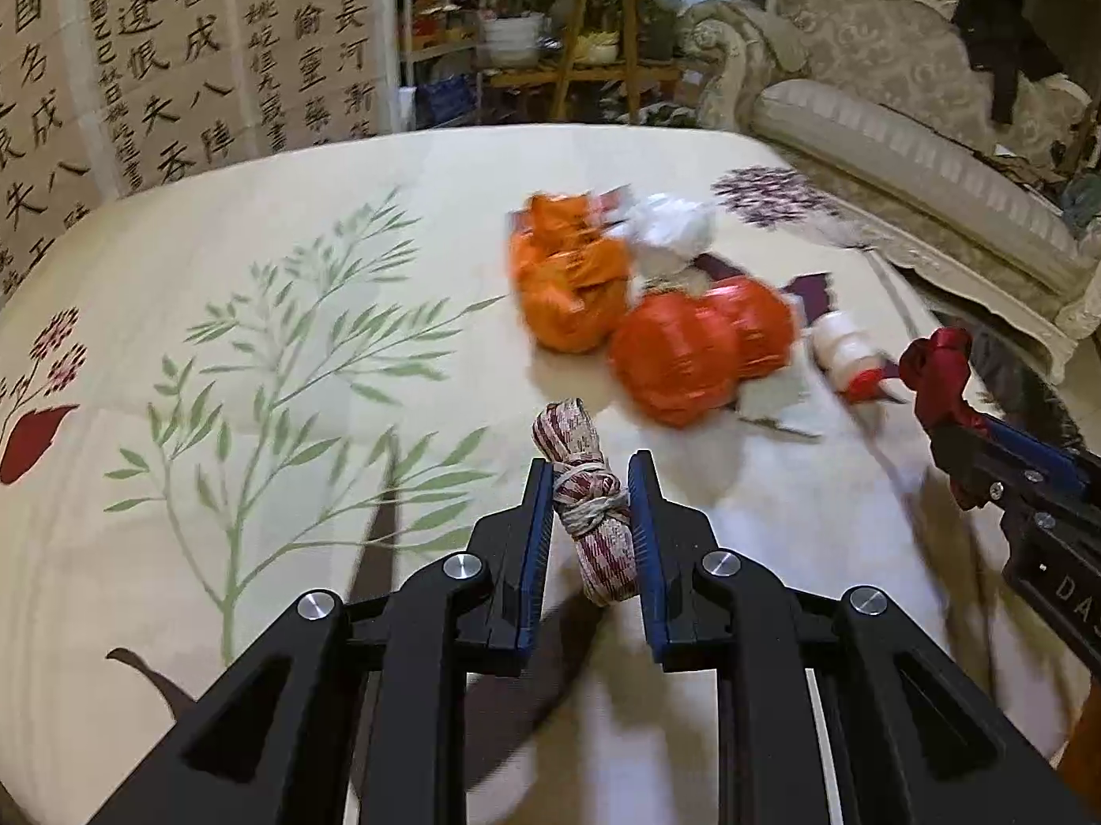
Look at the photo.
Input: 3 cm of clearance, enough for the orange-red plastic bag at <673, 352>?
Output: no
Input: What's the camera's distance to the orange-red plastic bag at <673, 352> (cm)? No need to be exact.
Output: 16
